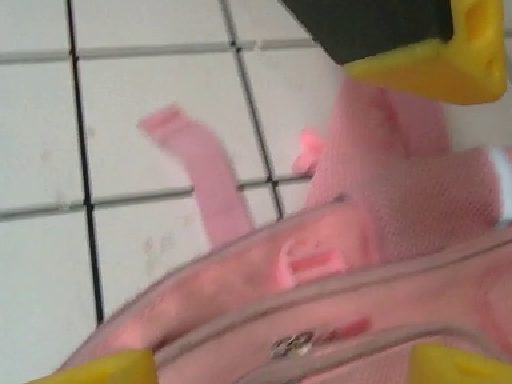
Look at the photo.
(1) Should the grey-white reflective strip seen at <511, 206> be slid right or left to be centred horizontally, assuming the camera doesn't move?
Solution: left
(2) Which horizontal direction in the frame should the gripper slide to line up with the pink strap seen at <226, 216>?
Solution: left
